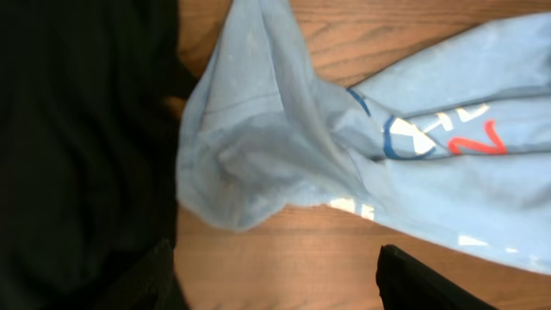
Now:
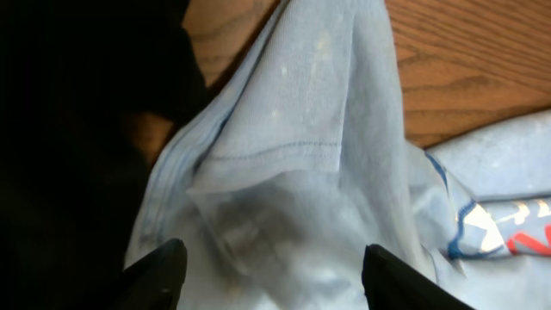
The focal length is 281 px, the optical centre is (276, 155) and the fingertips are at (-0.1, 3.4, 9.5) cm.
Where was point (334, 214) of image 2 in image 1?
[287, 137]
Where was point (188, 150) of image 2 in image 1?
[195, 112]
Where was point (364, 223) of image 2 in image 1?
[307, 141]
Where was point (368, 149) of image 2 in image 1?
[289, 93]
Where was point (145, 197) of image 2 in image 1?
[179, 143]
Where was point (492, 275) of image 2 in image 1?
[425, 169]
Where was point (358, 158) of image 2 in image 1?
[287, 99]
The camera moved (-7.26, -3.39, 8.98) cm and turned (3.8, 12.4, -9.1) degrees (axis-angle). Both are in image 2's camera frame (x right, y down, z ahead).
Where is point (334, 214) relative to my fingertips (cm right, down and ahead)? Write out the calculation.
Match in image 1: (287, 137)
Lens distortion: small
With the camera's turn undone = (287, 137) rotated by (-3.8, -12.4, 9.1) degrees = (227, 153)
Shift in x = 227 − 334 = -107 px
Pixels from centre = 227 − 276 = -49 px
Depth = (focal length × move right − pixels from centre × move ahead) ÷ shift = (281 × (-7.26) − (-49) × 8.98) ÷ (-107) = (-2040.06 − (-440.02)) ÷ (-107) = -1600.04 ÷ (-107) = 15.0 cm
Right of the camera = (x − centre x) × depth ÷ focal length = (334 − 276) × 15.0 ÷ 281 = 3.1 cm
Down from the camera = (y − centre y) × depth ÷ focal length = (214 − 155) × 15.0 ÷ 281 = 3.1 cm
Offset = (right, down, depth) − fingertips = (3.1, 3.1, 15.0) − (-0.1, 3.4, 9.5) = (3.2, -0.3, 5.5) cm
Between the fingers? no
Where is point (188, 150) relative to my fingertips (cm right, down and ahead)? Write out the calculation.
Match in image 1: (195, 112)
Lens distortion: small
With the camera's turn undone = (195, 112) rotated by (-3.8, -12.4, 9.1) degrees = (132, 110)
Shift in x = 132 − 188 = -56 px
Pixels from centre = 132 − 276 = -144 px
Depth = (focal length × move right − pixels from centre × move ahead) ÷ shift = (281 × (-7.26) − (-144) × 8.98) ÷ (-56) = (-2040.06 − (-1293.12)) ÷ (-56) = -746.94 ÷ (-56) = 13.3 cm
Right of the camera = (x − centre x) × depth ÷ focal length = (188 − 276) × 13.3 ÷ 281 = -4.2 cm
Down from the camera = (y − centre y) × depth ÷ focal length = (150 − 155) × 13.3 ÷ 281 = -0.2 cm
Offset = (right, down, depth) − fingertips = (-4.2, -0.2, 13.3) − (-0.1, 3.4, 9.5) = (-4.1, -3.6, 3.8) cm
Between the fingers? no
